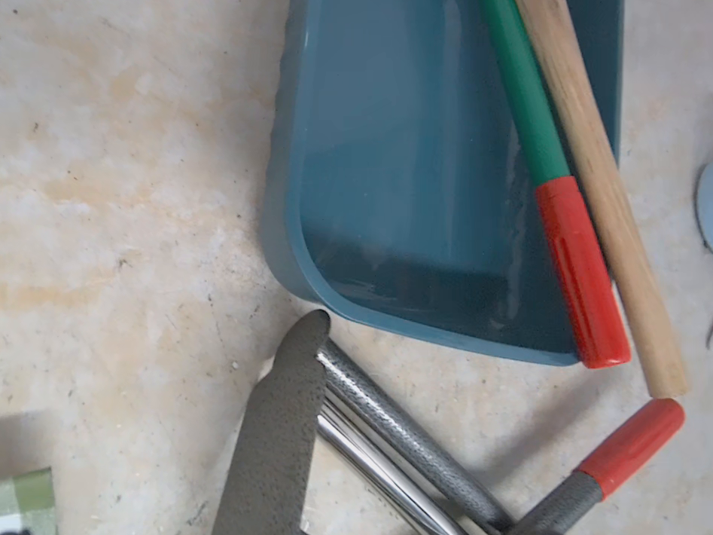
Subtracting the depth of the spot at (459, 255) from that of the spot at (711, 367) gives 0.204 m.
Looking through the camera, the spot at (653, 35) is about 0.579 m away.
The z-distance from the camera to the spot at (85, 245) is 0.238 m.
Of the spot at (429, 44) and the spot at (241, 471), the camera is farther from the spot at (429, 44).
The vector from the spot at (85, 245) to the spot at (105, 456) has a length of 0.101 m.
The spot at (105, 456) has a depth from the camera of 0.238 m.
